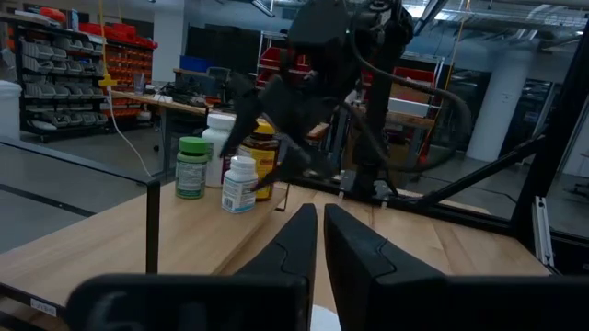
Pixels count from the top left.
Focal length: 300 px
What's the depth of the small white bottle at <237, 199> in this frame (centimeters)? approximately 46.0 cm
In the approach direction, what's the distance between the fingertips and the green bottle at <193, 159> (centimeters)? approximately 35.1 cm
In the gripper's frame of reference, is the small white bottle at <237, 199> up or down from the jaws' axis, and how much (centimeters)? down: 14.6 cm
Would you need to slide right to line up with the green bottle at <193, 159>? nope
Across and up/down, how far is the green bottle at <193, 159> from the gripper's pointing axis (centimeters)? left: 17.4 cm, down: 9.2 cm
